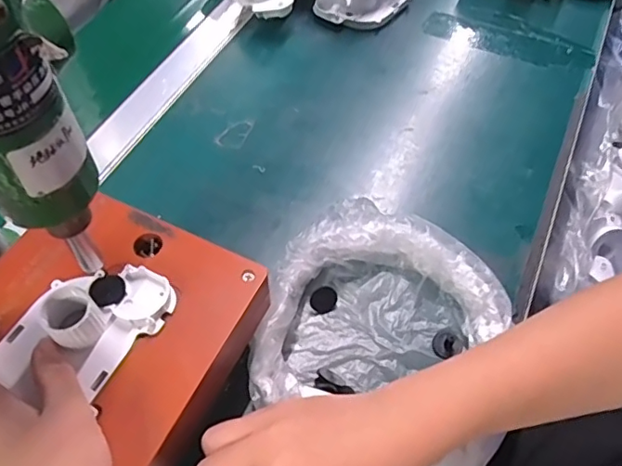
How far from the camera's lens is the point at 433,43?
0.564 metres

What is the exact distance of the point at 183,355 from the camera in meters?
0.310

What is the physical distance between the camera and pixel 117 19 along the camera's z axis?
3.322ft

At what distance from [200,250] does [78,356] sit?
0.301 feet

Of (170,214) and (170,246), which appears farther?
(170,214)

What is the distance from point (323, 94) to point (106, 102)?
2.469ft

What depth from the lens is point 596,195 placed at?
2.067ft

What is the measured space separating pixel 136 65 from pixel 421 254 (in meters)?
0.867

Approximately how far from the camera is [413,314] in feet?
1.291

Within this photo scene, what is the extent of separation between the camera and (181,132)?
48.6 centimetres

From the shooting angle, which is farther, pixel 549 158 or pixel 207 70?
pixel 207 70

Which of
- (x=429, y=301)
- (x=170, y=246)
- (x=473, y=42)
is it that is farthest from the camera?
(x=473, y=42)

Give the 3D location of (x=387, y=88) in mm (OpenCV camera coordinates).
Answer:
(73, -137, 523)

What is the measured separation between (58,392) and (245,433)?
9.5cm

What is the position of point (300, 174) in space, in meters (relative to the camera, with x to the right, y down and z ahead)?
(-0.009, -0.049, 0.466)

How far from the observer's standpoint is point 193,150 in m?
0.479

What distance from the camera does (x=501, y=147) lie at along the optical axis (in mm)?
486

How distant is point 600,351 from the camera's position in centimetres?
31.8

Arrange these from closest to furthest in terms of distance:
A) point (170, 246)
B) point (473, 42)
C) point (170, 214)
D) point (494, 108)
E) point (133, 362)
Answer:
point (133, 362), point (170, 246), point (170, 214), point (494, 108), point (473, 42)

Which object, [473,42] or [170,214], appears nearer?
[170,214]

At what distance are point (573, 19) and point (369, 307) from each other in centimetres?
41.9

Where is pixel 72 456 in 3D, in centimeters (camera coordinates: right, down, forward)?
(-10.7, 10.1, 24.8)

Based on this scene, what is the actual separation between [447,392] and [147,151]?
0.317 m
